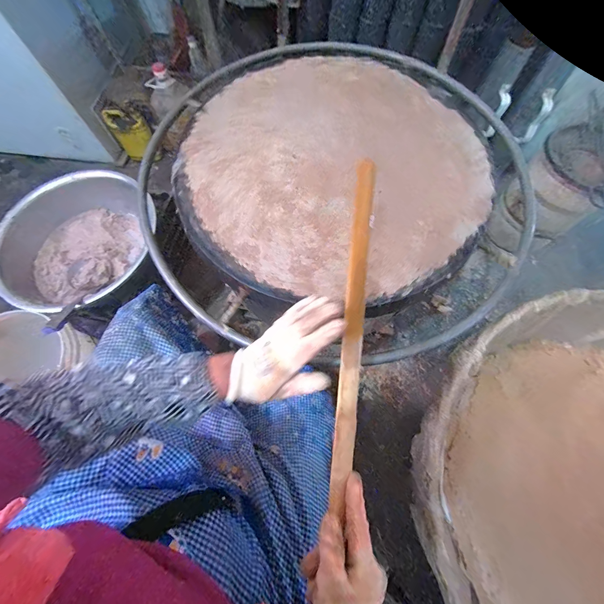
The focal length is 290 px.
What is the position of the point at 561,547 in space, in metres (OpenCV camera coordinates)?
(0.550, 0.521, 0.605)

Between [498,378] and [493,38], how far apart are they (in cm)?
102.9

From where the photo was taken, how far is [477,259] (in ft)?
3.65

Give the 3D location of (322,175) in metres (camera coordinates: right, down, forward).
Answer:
(0.041, -0.249, 0.564)

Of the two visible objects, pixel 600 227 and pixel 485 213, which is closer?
pixel 485 213

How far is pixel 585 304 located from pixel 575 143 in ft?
2.06

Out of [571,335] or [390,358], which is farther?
[571,335]

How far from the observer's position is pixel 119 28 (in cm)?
111.8

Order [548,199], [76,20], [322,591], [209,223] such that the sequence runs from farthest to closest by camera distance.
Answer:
[76,20] > [548,199] > [209,223] > [322,591]

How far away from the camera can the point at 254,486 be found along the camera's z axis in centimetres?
42.3

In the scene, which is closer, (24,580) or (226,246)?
(24,580)

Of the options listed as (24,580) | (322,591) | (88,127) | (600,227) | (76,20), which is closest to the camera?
(24,580)

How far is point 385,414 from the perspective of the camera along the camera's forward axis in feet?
3.00

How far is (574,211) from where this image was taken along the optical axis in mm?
879

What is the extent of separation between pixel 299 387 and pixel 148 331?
0.34 m

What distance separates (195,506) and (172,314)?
412mm

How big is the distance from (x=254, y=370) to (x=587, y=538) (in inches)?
31.54

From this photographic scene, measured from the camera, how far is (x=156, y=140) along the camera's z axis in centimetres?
63.8

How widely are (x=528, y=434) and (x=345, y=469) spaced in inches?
24.07

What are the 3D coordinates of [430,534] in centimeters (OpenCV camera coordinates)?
(19.7, 35.4, 43.5)

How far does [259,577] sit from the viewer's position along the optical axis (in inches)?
13.05

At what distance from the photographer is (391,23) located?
968 mm

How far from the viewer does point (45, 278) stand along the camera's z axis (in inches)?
30.73
